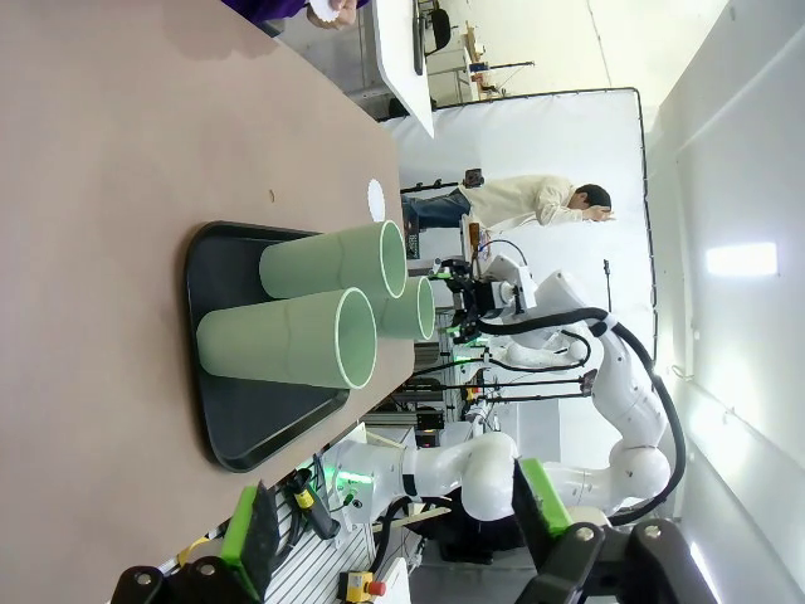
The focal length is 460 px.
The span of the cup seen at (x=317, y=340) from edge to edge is 71 millimeters.
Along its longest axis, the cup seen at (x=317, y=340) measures 168 millimeters.
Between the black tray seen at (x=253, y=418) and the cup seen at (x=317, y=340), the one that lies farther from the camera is the black tray.
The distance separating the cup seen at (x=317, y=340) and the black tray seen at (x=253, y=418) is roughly 214 millimeters.
